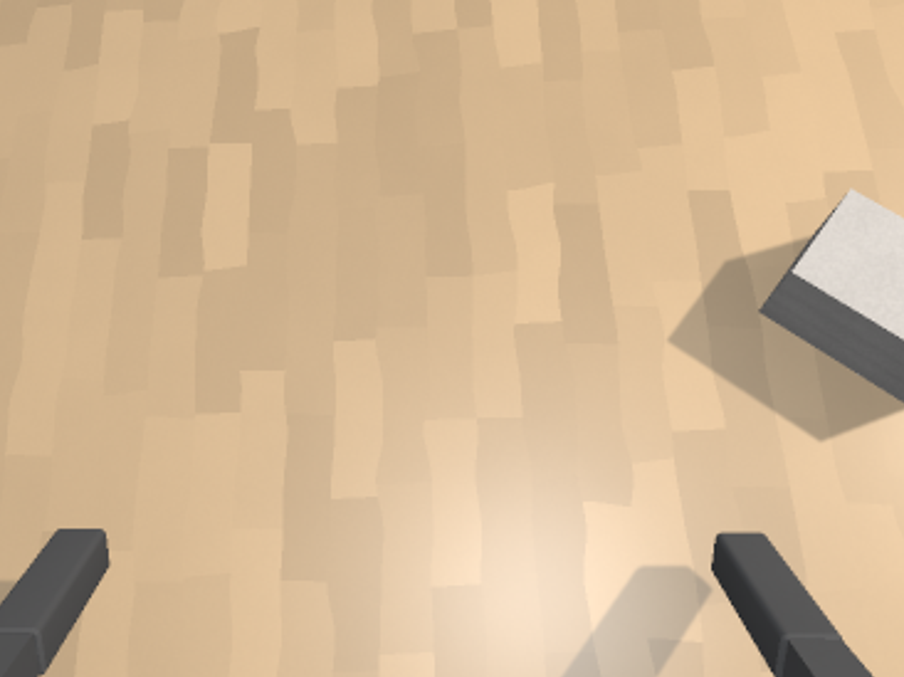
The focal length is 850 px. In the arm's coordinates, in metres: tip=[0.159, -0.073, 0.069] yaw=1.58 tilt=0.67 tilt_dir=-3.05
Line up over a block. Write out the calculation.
Block: at (890, 300)
Going straight down, the gripper lands at: (414, 557)
Error right in the image ~ 0.081 m
Error up in the image ~ 0.040 m
Image right, in the arm's axes = (cos(yaw), sin(yaw)) = (cos(1.58), sin(1.58)) = (-0.009, 1.000)
Image up, in the arm's axes = (-sin(yaw), cos(yaw)) = (-1.000, -0.009)
Move = error right * image right + error up * image up = 0.081 * (-0.009, 1.000) + 0.040 * (-1.000, -0.009) = (-0.041, 0.081) m
Goal = tip + move = (0.159, -0.073) + (-0.041, 0.081) = (0.118, 0.008) m
Distance to move = sqrt((-0.041)**2 + 0.081**2) = 0.091 m
Lined up to begin with (within 0.02 m)? 0.091 >= 0.02, so no
